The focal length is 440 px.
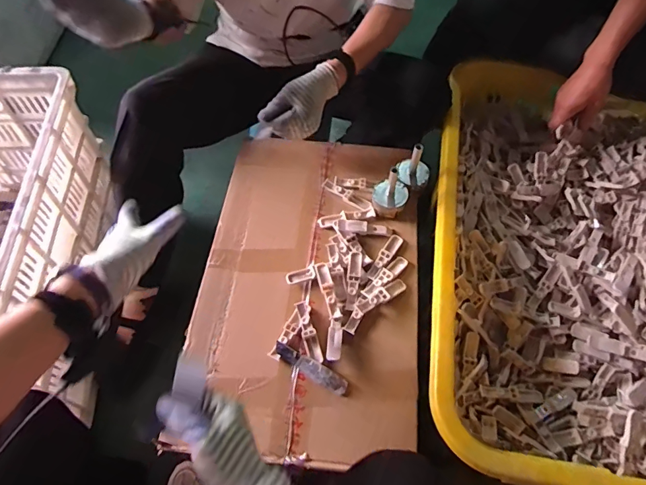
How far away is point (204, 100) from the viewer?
0.997 meters

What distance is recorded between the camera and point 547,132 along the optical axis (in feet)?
3.428

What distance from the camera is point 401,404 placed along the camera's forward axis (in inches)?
26.18

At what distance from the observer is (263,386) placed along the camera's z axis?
2.224 feet

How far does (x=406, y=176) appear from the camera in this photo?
0.865 meters

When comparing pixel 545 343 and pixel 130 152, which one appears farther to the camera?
pixel 130 152

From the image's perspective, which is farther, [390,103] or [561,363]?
[390,103]

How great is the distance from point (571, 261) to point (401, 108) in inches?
17.39

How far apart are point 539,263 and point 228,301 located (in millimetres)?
598

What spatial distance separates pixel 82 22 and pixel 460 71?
0.743 meters

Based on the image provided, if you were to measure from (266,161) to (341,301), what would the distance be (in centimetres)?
34.8

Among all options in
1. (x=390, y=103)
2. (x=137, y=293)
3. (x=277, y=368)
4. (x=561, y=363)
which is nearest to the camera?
(x=277, y=368)

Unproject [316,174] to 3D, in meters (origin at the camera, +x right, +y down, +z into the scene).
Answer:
(-0.013, -0.138, 0.902)

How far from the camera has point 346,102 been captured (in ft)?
5.078

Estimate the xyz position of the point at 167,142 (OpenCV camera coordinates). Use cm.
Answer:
(-34.1, -21.9, 96.7)

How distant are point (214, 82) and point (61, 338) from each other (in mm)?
715

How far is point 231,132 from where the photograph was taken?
3.626 feet

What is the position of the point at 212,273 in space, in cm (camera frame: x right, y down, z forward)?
(-19.7, 5.5, 78.7)

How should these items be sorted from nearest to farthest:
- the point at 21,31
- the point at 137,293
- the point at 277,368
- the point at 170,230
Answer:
the point at 170,230, the point at 277,368, the point at 137,293, the point at 21,31

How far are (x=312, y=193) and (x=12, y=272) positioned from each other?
53.6cm

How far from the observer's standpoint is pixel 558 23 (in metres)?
0.995

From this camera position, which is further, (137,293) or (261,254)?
(137,293)

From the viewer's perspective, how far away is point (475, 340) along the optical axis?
78.1 cm
